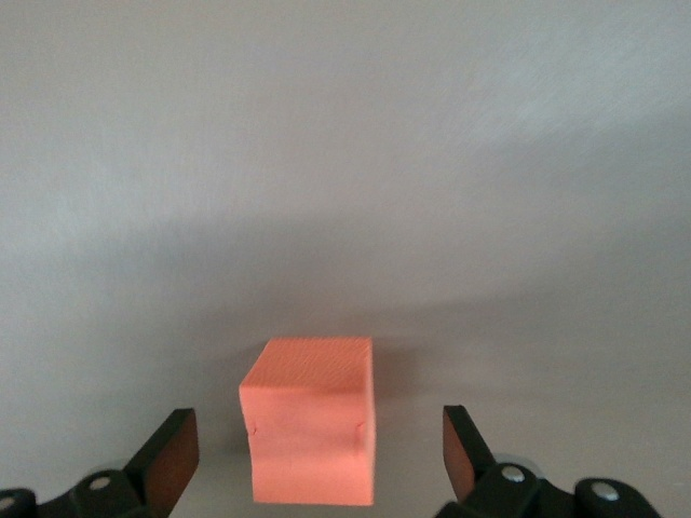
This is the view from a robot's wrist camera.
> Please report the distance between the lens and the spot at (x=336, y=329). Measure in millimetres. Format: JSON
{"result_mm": 244}
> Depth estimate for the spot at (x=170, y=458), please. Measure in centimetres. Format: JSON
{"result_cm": 12.5}
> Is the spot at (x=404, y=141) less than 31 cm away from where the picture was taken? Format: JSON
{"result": true}
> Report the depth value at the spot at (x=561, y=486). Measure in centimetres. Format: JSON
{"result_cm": 25.3}
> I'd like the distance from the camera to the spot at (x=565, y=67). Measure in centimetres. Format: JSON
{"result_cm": 20.6}
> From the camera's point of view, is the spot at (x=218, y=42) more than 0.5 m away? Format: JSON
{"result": false}
